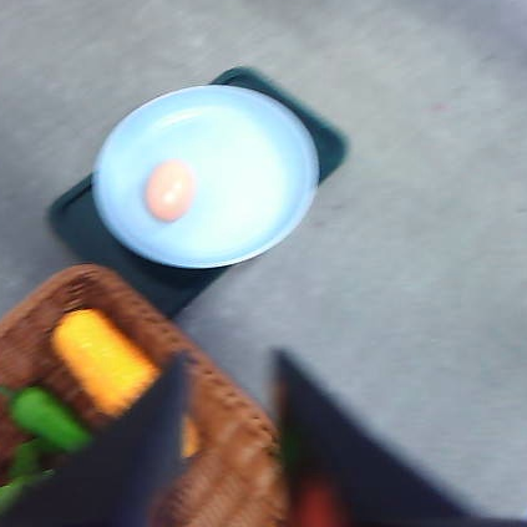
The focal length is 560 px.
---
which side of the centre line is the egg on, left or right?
left
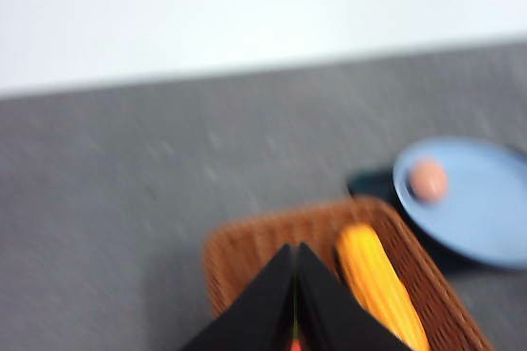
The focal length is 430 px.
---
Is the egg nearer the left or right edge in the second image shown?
right
